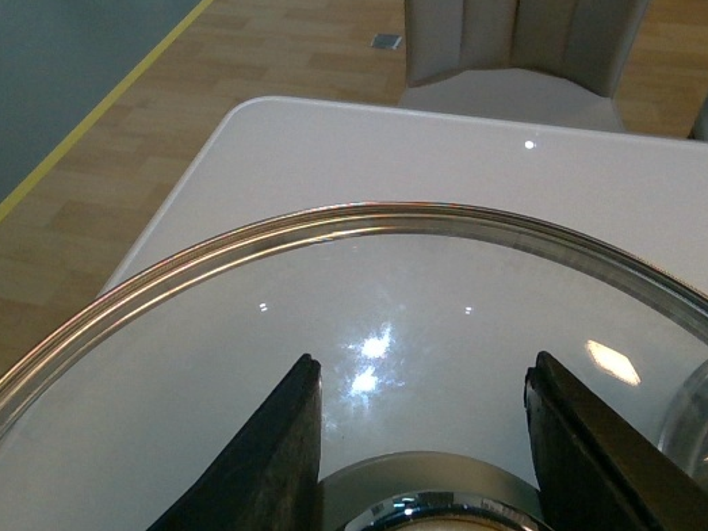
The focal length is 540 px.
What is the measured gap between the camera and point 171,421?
160 mm

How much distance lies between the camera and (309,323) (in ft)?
0.561

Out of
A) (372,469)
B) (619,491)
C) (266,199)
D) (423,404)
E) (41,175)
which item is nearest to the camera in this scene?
(619,491)

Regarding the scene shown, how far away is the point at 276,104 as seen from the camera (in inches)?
24.97

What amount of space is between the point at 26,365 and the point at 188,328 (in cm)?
4.2

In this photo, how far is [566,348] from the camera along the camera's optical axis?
157 millimetres

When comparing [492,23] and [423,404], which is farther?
[492,23]

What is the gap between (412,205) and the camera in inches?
6.86

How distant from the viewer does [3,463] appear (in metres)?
0.138

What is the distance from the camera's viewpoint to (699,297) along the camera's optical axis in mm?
148

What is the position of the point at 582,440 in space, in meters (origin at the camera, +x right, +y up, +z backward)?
(0.032, -0.025, -0.075)

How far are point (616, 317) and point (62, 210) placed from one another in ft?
6.012

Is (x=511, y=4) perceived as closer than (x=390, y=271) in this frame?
No

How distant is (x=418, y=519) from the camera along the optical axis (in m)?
0.071

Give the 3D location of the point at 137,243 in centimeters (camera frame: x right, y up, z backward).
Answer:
(-19.8, 2.1, -50.1)

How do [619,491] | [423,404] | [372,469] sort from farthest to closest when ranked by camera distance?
[423,404], [372,469], [619,491]

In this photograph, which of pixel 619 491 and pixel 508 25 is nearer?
pixel 619 491

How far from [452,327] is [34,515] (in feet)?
0.407

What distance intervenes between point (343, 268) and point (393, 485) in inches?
3.69

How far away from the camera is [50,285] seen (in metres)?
1.495

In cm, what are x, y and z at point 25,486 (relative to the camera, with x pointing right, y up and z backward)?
(-8.3, -5.6, -13.9)

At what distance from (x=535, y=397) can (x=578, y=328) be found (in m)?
0.075

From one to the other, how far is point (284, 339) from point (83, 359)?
0.186ft
